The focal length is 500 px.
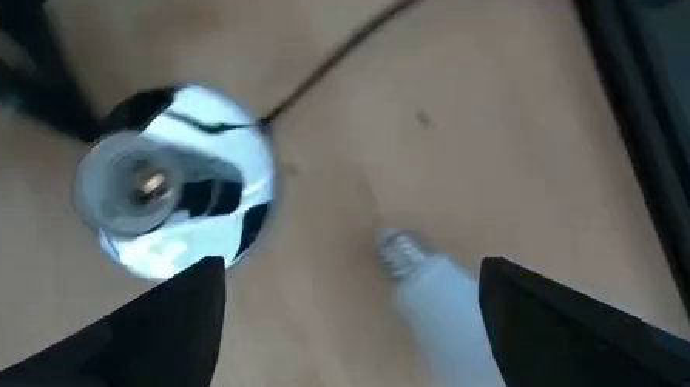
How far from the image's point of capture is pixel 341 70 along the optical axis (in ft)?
0.835

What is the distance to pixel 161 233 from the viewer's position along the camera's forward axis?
9.30 inches

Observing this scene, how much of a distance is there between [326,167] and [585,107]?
0.131m

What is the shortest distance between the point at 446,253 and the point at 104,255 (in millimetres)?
177

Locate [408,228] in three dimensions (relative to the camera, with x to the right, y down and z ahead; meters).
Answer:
(0.031, 0.018, 0.256)

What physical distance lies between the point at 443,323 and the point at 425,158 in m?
0.083

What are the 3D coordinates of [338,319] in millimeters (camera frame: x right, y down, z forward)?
(-4, 64, 257)

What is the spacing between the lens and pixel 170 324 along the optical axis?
73mm

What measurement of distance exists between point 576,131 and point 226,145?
0.568ft

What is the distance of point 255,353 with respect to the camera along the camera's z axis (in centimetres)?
25.6

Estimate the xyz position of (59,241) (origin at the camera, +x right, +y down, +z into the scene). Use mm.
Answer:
(-152, 26, 254)

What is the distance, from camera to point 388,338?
0.257 metres

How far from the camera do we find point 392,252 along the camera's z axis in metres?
0.256

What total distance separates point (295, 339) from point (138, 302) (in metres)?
0.187

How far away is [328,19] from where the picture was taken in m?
0.254

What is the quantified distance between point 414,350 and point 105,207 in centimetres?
16.4

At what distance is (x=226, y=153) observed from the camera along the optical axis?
24.4 cm

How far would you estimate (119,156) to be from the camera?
17.8cm
